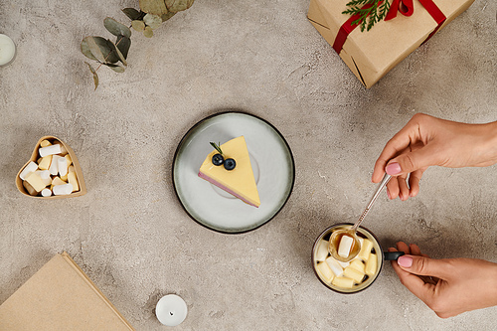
Say the depth of the slice of cake at (232, 170). ~57.1 cm
Less than 130 cm between the lens and the ceramic plate at (262, 167)? Answer yes or no. yes
How far apart, point to point, are the small white candle at (171, 310) and the heart-shaped wooden bowl at (75, 164)? ~23.4 cm
Give me the depth of the metal spoon. ~58.7 cm
Estimate depth: the small white candle at (171, 310). ~60.6 cm
Tell me the distance from the viewpoint to the heart-shaped wooden bowl. ~58.2 cm
How far off is the hot chocolate in mug from whoever took this picture? ~58.6 cm
how far away is the spot at pixel (295, 278) from the camera in this shot ~61.8 cm
